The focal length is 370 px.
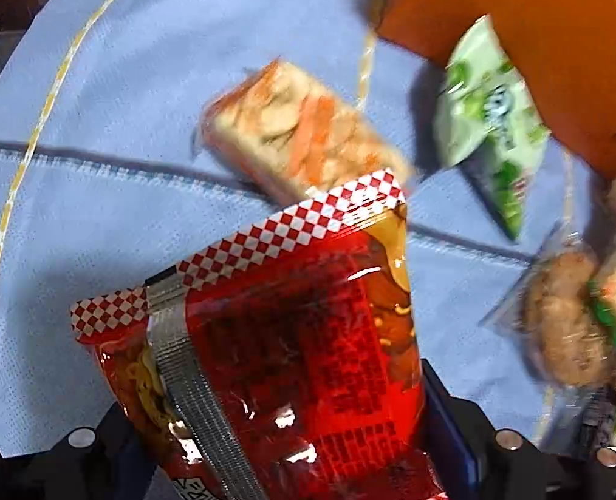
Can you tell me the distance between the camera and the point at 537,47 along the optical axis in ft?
0.476

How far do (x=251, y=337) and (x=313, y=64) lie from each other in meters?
0.153

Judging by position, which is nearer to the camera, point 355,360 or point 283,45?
point 355,360

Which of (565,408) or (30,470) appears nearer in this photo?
(30,470)

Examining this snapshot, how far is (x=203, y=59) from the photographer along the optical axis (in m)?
0.165

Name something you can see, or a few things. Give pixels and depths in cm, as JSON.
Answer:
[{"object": "light blue striped cloth", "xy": [105, 126], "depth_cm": 15.1}, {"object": "red noodle packet", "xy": [281, 375], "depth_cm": 7.7}]

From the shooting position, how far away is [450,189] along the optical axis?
18.3 centimetres

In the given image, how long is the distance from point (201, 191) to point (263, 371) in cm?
10.1

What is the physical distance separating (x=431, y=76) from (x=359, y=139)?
0.294 ft

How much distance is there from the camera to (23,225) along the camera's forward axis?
0.136m

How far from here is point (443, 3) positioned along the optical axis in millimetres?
147

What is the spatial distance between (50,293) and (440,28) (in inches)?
9.06

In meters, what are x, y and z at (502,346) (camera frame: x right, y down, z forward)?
(0.105, 0.050, 0.177)

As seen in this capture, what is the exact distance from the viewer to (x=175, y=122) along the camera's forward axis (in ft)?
0.518

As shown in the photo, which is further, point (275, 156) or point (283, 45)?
point (283, 45)

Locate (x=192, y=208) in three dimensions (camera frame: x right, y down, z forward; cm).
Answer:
(-4.9, -1.8, 15.4)

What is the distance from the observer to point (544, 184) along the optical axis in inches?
7.86

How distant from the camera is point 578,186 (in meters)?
0.207
